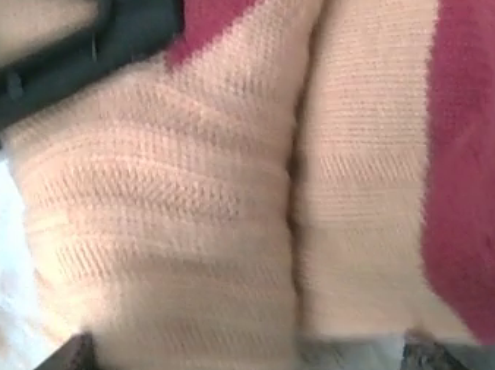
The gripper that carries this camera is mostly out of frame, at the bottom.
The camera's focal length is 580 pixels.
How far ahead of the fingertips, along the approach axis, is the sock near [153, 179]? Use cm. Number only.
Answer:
1.3
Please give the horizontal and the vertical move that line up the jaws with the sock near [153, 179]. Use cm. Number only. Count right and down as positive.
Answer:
-1.6, -2.9
